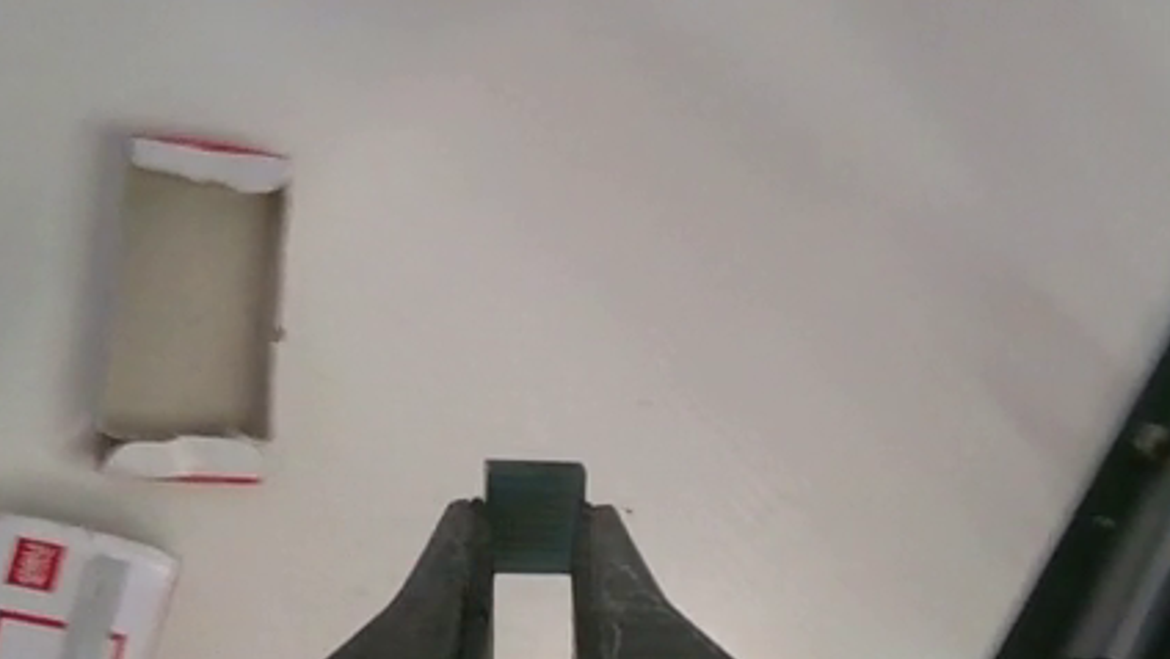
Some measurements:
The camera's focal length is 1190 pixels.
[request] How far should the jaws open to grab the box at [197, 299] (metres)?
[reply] 0.037m
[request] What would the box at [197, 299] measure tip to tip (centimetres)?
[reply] 8.0cm
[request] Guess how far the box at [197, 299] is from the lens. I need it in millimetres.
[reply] 278mm
